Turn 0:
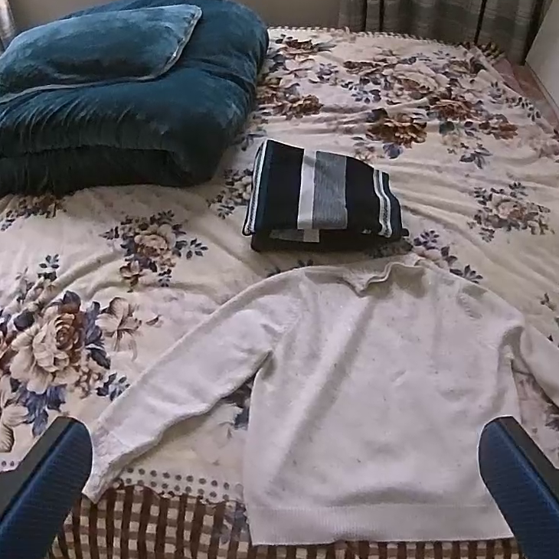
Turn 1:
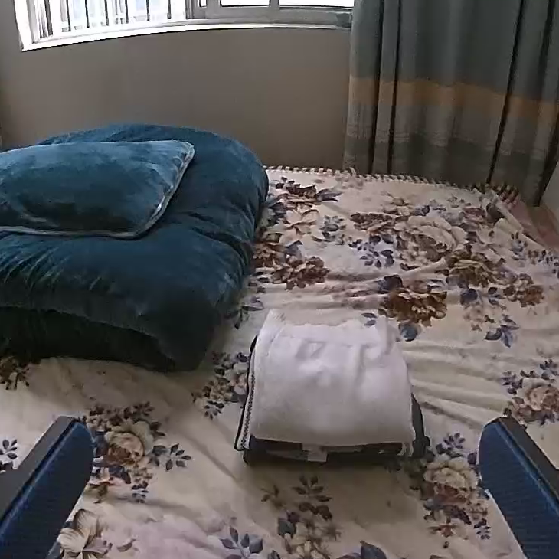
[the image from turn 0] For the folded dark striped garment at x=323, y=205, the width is 31.9 centimetres.
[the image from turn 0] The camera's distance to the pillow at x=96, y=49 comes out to 110.6 centimetres.
